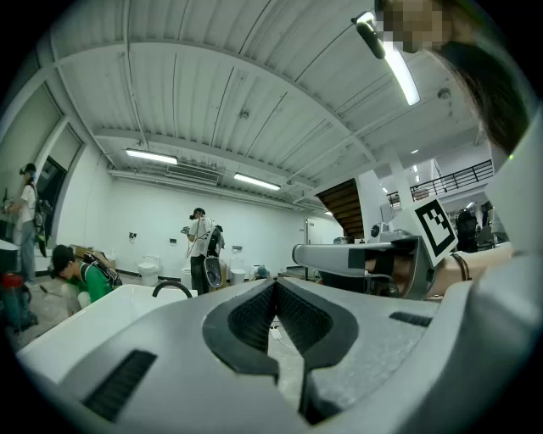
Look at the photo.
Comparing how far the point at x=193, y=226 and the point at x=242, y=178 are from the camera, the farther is the point at x=242, y=178.
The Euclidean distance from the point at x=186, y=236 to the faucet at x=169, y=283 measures 10.8 ft.
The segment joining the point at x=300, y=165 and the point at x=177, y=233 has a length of 12.2 ft.
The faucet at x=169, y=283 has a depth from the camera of 1.6 ft.
